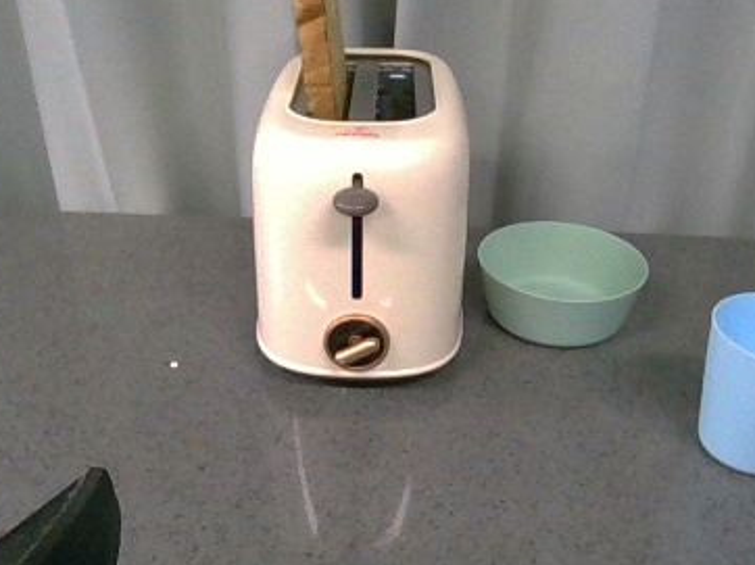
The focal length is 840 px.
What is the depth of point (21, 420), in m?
0.503
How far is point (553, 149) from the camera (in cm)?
71.4
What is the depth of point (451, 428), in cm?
50.2
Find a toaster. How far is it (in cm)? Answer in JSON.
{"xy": [357, 197], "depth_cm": 44.2}
